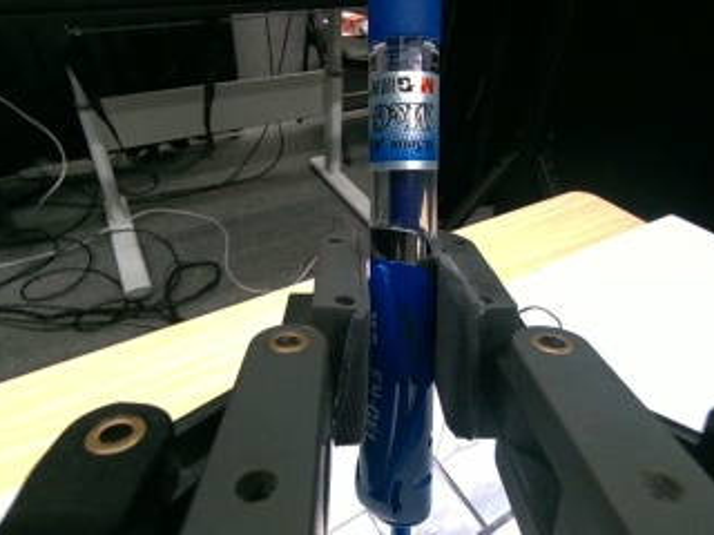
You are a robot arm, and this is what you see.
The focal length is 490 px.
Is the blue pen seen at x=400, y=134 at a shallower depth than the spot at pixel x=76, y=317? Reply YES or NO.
YES.
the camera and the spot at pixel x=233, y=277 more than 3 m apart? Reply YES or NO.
NO.
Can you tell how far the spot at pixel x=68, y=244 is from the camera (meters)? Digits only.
1.44
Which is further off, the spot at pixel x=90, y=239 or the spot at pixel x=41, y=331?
spot at pixel x=90, y=239
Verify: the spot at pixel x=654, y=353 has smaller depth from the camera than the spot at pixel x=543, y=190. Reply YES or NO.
YES.
